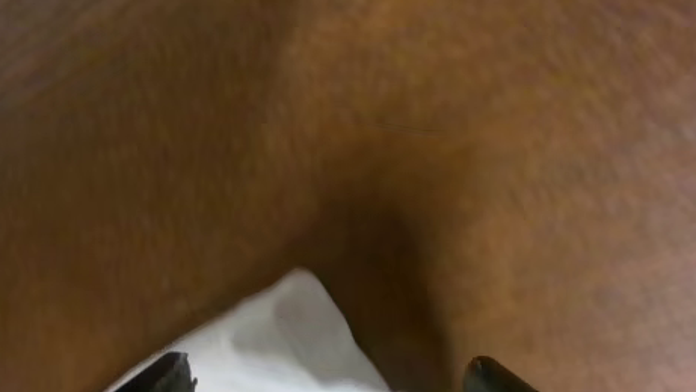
Of the point at (92, 148) and the point at (387, 272), the one farther from the camera is the point at (92, 148).
From the viewpoint of this photo, the point at (187, 115) is 5.0in away.
Going straight from the point at (387, 272) to the point at (92, 148) covers 3.7in.
In this image, the depth of the point at (12, 332) is roughly 6.1in.
Out of the point at (64, 136) and the point at (518, 311), the one further from the camera is the point at (64, 136).
The distance between the lens and the point at (267, 107) is 4.7in.
